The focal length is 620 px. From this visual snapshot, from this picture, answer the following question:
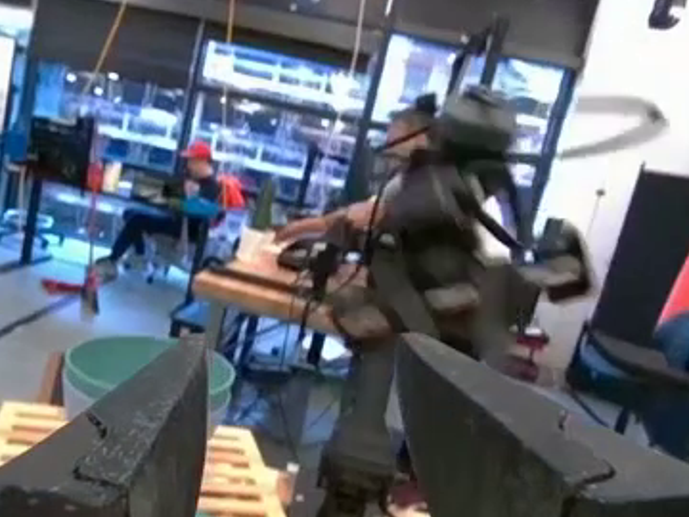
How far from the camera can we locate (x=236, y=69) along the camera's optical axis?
5.19 meters

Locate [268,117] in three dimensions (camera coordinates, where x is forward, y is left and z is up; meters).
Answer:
(5.196, 0.653, 1.188)

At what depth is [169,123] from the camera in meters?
5.11

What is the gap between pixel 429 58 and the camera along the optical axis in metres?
5.50

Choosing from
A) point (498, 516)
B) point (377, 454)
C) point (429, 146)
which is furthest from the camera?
point (377, 454)

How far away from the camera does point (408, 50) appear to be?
5.47m

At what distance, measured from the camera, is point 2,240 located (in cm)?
486.5

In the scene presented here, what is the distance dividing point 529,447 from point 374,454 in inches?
27.68

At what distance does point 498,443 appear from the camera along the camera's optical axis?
0.07 metres

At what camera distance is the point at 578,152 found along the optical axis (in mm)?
5538

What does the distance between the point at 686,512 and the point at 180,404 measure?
0.05 m

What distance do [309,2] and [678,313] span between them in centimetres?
361.5

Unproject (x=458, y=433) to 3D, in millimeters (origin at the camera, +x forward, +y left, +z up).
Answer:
(84, -14, -23)

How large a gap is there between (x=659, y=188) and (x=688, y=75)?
975mm

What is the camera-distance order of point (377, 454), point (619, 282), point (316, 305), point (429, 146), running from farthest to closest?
point (619, 282)
point (316, 305)
point (377, 454)
point (429, 146)

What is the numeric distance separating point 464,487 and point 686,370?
3.95 metres

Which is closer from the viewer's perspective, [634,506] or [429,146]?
[634,506]

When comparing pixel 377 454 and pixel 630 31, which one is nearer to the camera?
pixel 377 454

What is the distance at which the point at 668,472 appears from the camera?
0.07m

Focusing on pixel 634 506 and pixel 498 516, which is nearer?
pixel 634 506

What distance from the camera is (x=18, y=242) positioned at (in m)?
4.88

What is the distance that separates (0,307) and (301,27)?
10.948 feet

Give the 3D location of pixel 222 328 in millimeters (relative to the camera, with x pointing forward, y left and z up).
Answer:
(2160, 435, -247)
